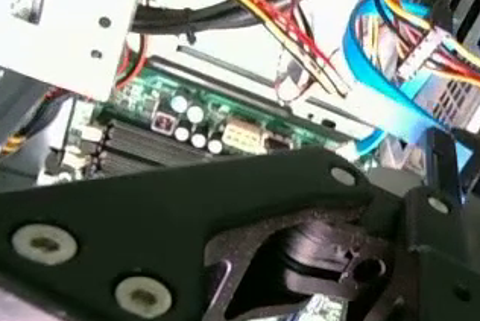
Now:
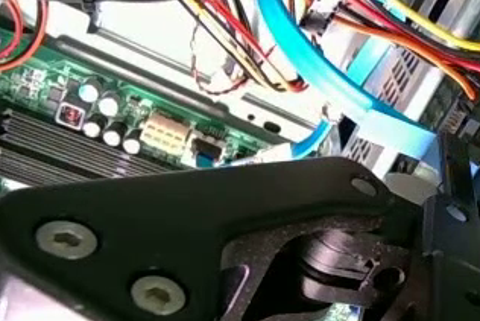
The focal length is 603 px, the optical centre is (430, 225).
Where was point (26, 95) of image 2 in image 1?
[125, 107]
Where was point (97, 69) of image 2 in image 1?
[185, 82]
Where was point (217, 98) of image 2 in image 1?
[287, 103]
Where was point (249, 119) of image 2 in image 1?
[309, 118]
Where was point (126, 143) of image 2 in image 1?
[210, 144]
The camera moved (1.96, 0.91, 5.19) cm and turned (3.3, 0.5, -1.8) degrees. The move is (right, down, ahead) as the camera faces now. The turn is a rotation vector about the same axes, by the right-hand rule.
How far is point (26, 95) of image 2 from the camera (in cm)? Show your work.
Same point in image 1: (125, 107)
Lens distortion: too large to triangulate
Depth by eye: about 27.0 cm
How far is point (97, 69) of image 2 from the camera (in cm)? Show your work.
Same point in image 1: (185, 82)
Lens distortion: small
Corrected for the turn = (185, 82) rotated by (-3.3, -0.5, 1.8) degrees = (186, 110)
Shift in x = 186 - 97 = 89 px
Pixels from centre = 186 - 430 = -244 px
Depth = (focal length * move right - pixels from centre * move ahead) / shift = (603 * 1.96 - (-244) * 5.19) / 89 = (1181.88 - (-1266.36)) / 89 = 2448.24 / 89 = 27.5 cm
